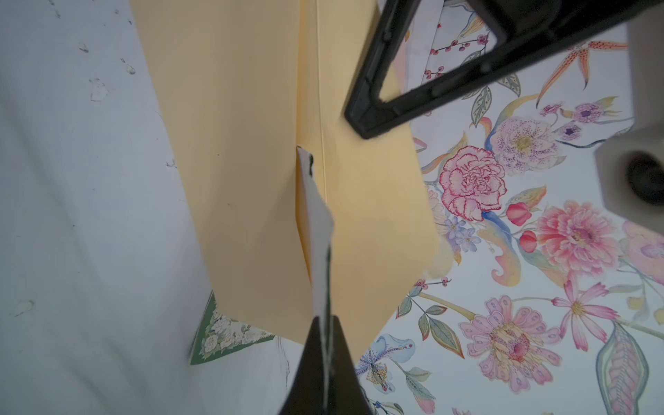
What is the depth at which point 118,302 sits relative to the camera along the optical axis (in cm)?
18.6

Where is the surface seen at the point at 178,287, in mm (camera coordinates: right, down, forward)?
(-138, 78, 221)

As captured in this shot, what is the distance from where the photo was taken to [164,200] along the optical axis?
196 millimetres

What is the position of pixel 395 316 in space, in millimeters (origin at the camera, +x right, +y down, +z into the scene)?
(175, 270, 570)

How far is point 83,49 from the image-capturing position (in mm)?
144

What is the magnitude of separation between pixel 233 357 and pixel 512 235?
0.537 meters

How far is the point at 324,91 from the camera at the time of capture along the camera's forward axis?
0.321ft

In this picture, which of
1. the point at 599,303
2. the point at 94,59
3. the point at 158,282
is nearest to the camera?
the point at 94,59

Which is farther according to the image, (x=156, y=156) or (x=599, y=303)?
(x=599, y=303)

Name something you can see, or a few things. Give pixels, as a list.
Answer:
- yellow envelope [244, 144]
- folded letter paper [319, 222]

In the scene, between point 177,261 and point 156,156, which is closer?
point 156,156

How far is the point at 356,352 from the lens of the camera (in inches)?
5.49

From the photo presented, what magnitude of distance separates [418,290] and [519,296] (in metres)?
0.187

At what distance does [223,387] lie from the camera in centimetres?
29.0

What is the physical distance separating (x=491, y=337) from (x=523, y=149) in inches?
14.28

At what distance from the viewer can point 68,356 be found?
0.557ft

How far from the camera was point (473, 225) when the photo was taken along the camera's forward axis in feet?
1.669

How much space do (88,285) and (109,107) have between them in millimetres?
120
